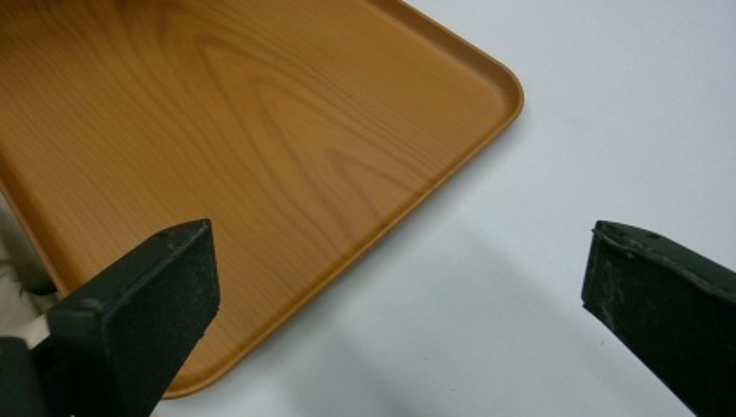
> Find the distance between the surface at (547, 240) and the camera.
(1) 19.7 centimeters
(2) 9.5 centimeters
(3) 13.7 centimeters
1
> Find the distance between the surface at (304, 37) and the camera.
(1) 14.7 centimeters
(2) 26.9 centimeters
2
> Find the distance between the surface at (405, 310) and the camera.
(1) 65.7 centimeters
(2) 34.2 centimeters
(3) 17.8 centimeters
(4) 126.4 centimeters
3
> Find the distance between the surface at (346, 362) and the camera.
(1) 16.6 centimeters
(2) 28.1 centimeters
1
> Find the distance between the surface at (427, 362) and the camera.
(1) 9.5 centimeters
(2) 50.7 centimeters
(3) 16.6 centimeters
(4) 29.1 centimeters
3
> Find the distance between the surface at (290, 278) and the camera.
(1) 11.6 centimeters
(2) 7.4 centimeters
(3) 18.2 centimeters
3
